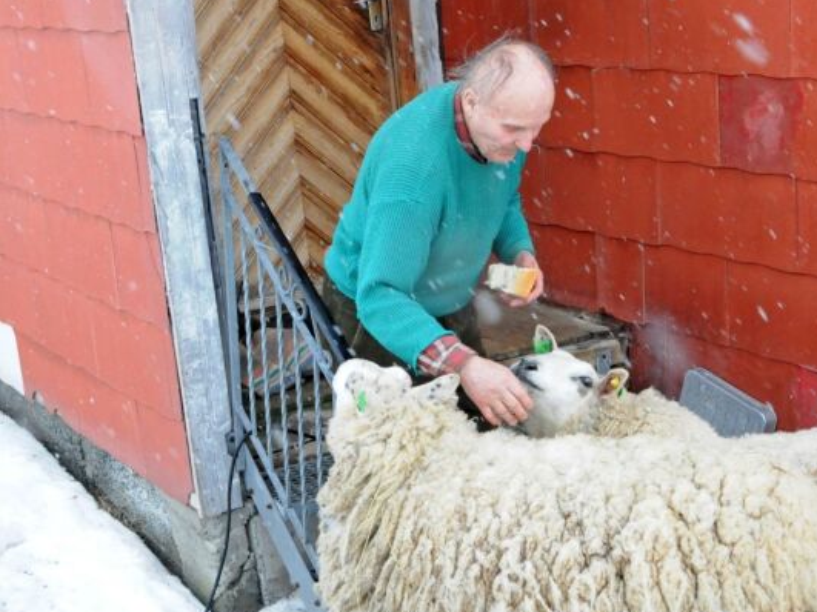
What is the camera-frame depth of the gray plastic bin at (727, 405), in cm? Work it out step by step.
Edges: (682, 380), (775, 430)
Actual size across the view ≈ 36.7 cm
Size in the image = √((775 − 682)² + (430 − 380)²) = 106 px
Focal length ≈ 1340 px
Depth = focal length × actual size / size in the image = 1340 × 36.7 / 106 = 463.9 cm
